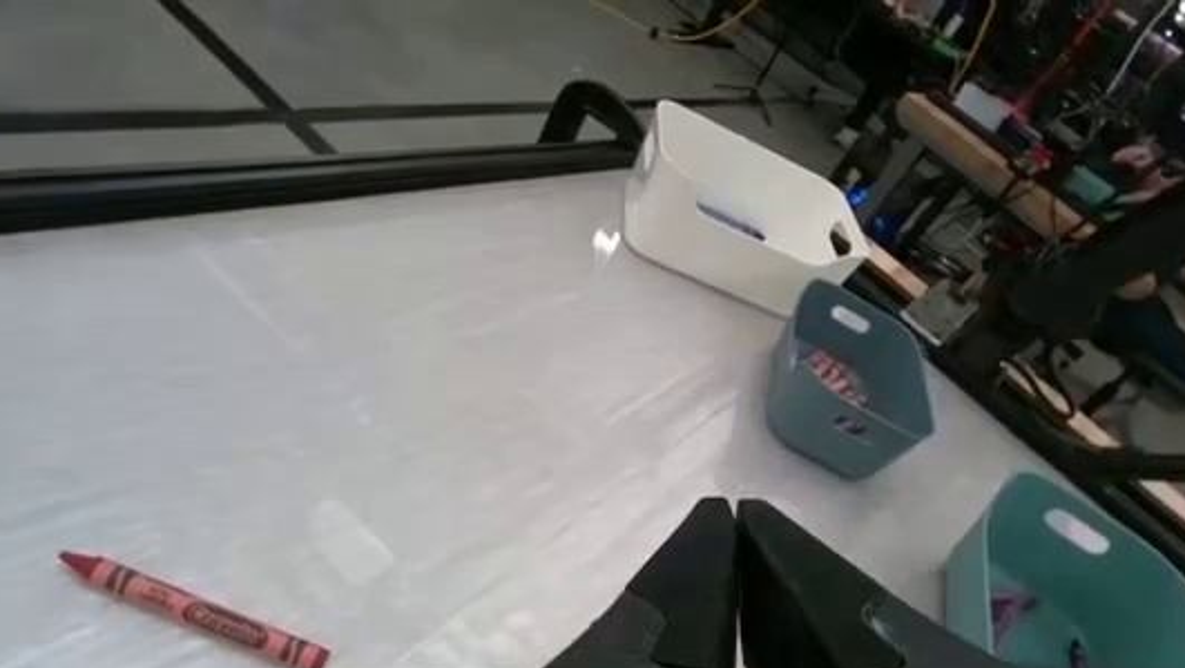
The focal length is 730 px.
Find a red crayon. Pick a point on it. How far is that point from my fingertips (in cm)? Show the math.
Where the fingertips would meet: pixel (734, 535), depth ≈ 11.0 cm
Red crayon: pixel (108, 577), depth ≈ 24.6 cm
Ahead = object depth − fingertip depth = 24.6 − 11.0 = 13.6 cm
Right of the fingertips ≈ -20.3 cm
Down from the fingertips ≈ 3.9 cm
Straight-line distance = √(ahead² + right² + down²) = √(13.6² + (-20.3)² + 3.9²) = 24.7 cm
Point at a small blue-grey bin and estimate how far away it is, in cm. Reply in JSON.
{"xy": [851, 436], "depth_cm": 49.3}
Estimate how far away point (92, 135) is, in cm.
144.0
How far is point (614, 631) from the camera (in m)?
0.068
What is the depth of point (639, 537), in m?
0.386
